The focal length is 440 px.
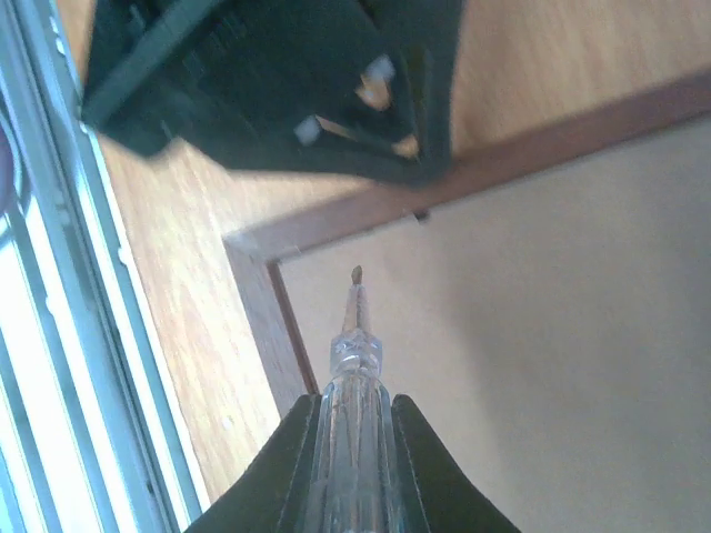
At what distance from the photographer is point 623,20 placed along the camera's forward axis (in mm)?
167

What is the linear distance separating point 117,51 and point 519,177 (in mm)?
142

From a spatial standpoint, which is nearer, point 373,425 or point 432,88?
point 373,425

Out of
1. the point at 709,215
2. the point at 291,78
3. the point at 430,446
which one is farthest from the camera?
the point at 709,215

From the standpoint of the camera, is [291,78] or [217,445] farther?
[217,445]

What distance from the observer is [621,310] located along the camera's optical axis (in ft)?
0.547

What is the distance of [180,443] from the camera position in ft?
0.719

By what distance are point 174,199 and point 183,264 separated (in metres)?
0.030

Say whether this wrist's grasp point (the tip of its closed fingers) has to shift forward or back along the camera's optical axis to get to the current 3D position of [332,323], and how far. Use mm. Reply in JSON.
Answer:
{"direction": "forward", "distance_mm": 86}

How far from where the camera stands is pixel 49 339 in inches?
8.23

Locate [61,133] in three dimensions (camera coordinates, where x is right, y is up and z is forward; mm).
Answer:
(-140, 63, 209)

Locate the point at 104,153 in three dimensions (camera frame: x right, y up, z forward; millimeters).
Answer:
(-115, 51, 201)

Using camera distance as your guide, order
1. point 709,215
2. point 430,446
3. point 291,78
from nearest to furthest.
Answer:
point 430,446
point 291,78
point 709,215

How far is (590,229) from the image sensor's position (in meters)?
0.167

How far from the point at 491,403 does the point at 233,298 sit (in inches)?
4.65

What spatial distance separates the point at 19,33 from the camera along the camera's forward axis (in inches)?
8.12

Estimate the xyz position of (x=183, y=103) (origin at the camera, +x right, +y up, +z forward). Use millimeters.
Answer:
(-27, 26, 69)

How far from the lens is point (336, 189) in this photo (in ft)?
0.607

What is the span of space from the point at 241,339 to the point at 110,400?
0.080 metres

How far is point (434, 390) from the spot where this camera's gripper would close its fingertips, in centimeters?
9.1

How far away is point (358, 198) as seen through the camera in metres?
0.176

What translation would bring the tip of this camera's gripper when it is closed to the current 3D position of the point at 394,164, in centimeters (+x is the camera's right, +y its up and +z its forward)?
(1.3, 6.5, 4.5)

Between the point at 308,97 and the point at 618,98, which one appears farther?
the point at 618,98

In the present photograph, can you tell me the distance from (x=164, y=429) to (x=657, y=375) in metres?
0.223

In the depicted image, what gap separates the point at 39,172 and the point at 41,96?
0.037 meters

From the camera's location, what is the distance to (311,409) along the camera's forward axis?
7.9cm

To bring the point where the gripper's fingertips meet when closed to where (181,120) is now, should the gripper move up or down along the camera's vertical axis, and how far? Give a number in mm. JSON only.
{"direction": "up", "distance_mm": 57}
